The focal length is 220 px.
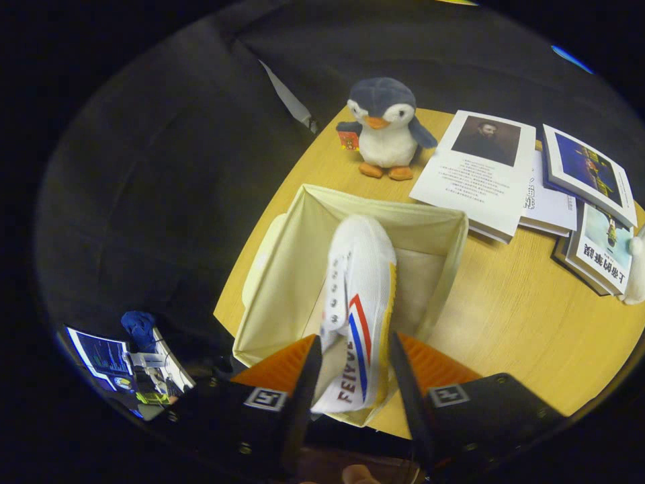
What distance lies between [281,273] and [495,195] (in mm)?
310

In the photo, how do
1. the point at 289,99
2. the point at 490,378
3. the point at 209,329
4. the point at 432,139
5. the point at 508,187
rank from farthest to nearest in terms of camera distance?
1. the point at 209,329
2. the point at 289,99
3. the point at 432,139
4. the point at 508,187
5. the point at 490,378

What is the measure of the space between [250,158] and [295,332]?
70.5 centimetres

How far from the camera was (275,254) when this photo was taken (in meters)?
0.256

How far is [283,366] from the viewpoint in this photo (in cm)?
9.8

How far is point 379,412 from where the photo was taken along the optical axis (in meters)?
0.255

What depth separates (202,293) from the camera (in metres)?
0.863

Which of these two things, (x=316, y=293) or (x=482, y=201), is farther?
(x=316, y=293)

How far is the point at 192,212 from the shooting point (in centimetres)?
69.2

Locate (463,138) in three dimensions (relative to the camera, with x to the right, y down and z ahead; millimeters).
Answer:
(234, -212, 285)

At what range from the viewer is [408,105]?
228mm

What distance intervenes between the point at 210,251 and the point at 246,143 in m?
0.493

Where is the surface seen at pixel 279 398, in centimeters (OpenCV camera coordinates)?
(-2.0, 6.7, 6.2)

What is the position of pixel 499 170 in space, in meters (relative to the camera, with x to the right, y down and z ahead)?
(0.254, -0.128, 0.232)

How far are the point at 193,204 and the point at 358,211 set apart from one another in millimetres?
674

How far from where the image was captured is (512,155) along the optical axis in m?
0.224

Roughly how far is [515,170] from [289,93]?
816mm

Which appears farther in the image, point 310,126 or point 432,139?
point 310,126

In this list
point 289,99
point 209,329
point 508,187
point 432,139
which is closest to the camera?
point 508,187

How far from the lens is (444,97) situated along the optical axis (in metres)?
0.370

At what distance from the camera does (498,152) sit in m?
0.239

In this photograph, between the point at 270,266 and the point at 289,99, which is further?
the point at 289,99

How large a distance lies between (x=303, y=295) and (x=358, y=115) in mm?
323
